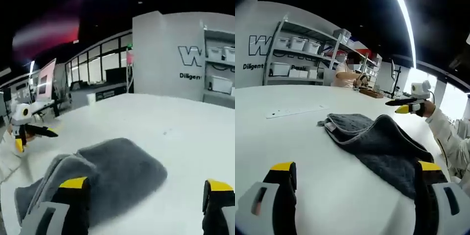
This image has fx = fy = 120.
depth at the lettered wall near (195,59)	1.8 metres.
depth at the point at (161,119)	0.5 metres.
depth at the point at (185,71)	2.1 metres.
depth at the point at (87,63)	5.0 metres.
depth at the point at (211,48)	1.2 metres.
